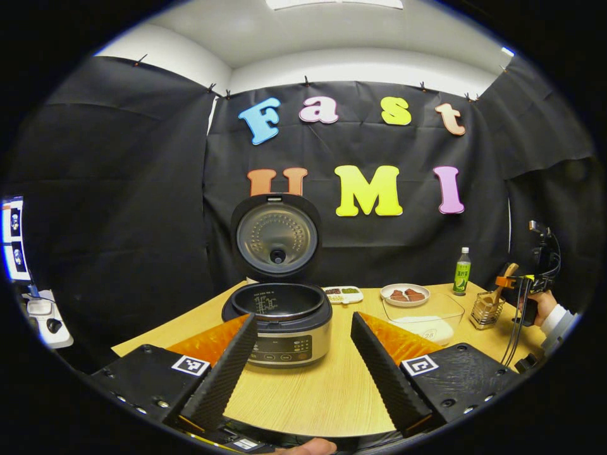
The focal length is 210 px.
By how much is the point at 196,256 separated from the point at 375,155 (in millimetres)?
1086

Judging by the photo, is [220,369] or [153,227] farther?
[153,227]

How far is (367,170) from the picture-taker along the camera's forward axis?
0.921 m

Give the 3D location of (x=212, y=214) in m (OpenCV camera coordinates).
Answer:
(-0.486, -0.078, 0.995)

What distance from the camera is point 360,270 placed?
0.920 metres

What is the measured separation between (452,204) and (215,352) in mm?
1110

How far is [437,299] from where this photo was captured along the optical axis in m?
0.569

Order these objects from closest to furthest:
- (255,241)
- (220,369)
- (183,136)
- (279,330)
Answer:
1. (220,369)
2. (279,330)
3. (255,241)
4. (183,136)

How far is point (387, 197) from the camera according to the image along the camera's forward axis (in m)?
0.904

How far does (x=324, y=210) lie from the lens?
93.5 centimetres

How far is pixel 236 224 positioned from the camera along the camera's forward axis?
44.8cm

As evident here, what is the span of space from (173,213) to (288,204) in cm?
71.9

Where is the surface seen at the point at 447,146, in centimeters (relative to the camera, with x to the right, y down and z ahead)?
(81.9, -52.7, 84.6)

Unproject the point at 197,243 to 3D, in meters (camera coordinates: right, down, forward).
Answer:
(-0.552, 0.094, 0.946)

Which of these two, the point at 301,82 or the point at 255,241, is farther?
the point at 301,82

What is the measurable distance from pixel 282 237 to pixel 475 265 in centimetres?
101.7

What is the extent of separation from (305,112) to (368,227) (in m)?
0.790

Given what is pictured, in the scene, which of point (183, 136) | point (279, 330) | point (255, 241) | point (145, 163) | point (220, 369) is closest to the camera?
point (220, 369)

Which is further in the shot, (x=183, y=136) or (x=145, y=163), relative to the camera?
(x=183, y=136)

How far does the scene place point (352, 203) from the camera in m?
0.924

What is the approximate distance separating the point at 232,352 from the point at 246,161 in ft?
3.428

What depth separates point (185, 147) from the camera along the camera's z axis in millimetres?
865

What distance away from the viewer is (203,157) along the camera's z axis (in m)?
0.977
